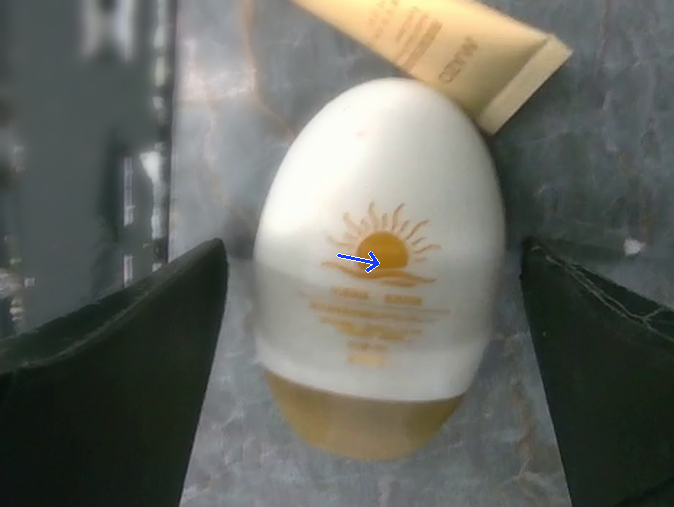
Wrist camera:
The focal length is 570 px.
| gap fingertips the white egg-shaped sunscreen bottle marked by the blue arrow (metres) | 0.021 |
